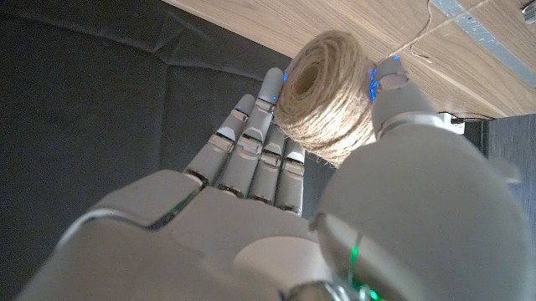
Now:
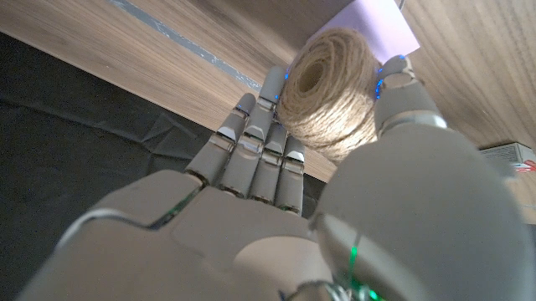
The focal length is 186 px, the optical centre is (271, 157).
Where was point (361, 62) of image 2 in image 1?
moved
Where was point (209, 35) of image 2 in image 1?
out of view
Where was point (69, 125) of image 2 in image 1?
[71, 35]
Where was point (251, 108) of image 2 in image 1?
moved
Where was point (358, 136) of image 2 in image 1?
moved
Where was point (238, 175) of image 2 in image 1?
moved
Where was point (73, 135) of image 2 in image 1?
[79, 47]
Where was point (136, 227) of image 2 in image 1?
on the gripper
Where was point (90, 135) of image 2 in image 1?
[97, 46]
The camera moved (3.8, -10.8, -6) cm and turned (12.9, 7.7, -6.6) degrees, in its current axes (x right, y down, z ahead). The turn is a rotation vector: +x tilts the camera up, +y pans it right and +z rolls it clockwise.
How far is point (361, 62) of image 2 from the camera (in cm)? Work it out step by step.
Match in image 1: it moved, so can't triangulate
Depth ≈ 9.4 cm
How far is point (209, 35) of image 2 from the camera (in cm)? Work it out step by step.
Match in image 1: out of view, so can't triangulate
Depth ≈ 22.7 cm
